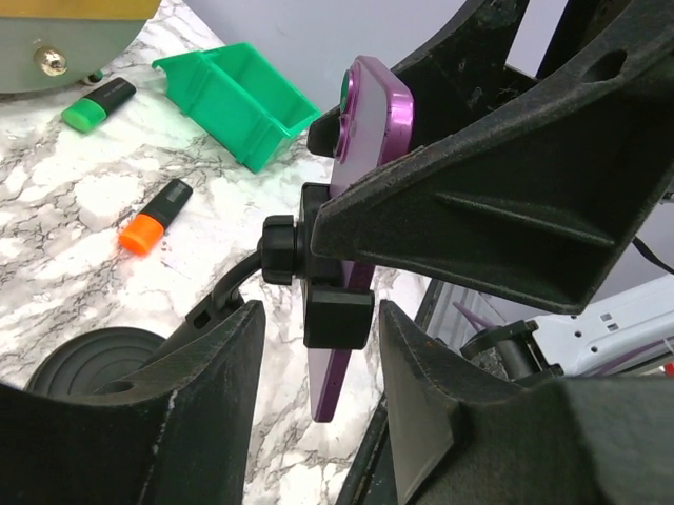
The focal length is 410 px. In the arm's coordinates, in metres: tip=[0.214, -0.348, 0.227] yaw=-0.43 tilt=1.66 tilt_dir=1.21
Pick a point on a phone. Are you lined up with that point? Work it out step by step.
Phone: pixel (375, 102)
Spot straight below the gripper: (321, 309)
Error right in the picture ≈ -0.026 m, ignoring height (the point only appears right of the landing spot because of the viewpoint)
Error up in the picture ≈ 0.022 m
Picture right, in the arm's axes = (cos(yaw), sin(yaw)) = (cos(-0.43), sin(-0.43)) = (0.909, -0.417)
Picture up, in the arm's axes = (-sin(yaw), cos(yaw)) = (0.417, 0.909)
Move = error right × picture right + error up × picture up = -0.026 × (0.909, -0.417) + 0.022 × (0.417, 0.909) = (-0.014, 0.031) m
Goal = tip + move = (0.214, -0.348) + (-0.014, 0.031) = (0.200, -0.317) m
Distance to move = √((-0.014)² + 0.031²) = 0.034 m
Lined up (within 0.02 m)? 0.034 ≥ 0.02, so no
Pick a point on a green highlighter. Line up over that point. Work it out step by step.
Green highlighter: pixel (92, 109)
Spot straight below the gripper: (321, 309)
Error right in the picture ≈ -0.158 m
Error up in the picture ≈ 0.292 m
Picture right, in the arm's axes = (cos(yaw), sin(yaw)) = (cos(-0.43), sin(-0.43)) = (0.909, -0.417)
Picture up, in the arm's axes = (-sin(yaw), cos(yaw)) = (0.417, 0.909)
Move = error right × picture right + error up × picture up = -0.158 × (0.909, -0.417) + 0.292 × (0.417, 0.909) = (-0.022, 0.331) m
Goal = tip + move = (0.214, -0.348) + (-0.022, 0.331) = (0.192, -0.017) m
Distance to move = √((-0.022)² + 0.331²) = 0.332 m
Lined up before the move (within 0.02 m)? 0.332 ≥ 0.02, so no
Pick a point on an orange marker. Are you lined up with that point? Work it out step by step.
Orange marker: pixel (145, 230)
Spot straight below the gripper: (321, 309)
Error right in the picture ≈ -0.064 m
Error up in the picture ≈ 0.180 m
Picture right, in the arm's axes = (cos(yaw), sin(yaw)) = (cos(-0.43), sin(-0.43)) = (0.909, -0.417)
Picture up, in the arm's axes = (-sin(yaw), cos(yaw)) = (0.417, 0.909)
Move = error right × picture right + error up × picture up = -0.064 × (0.909, -0.417) + 0.180 × (0.417, 0.909) = (0.017, 0.190) m
Goal = tip + move = (0.214, -0.348) + (0.017, 0.190) = (0.231, -0.158) m
Distance to move = √(0.017² + 0.190²) = 0.191 m
Lined up (within 0.02 m)? 0.191 ≥ 0.02, so no
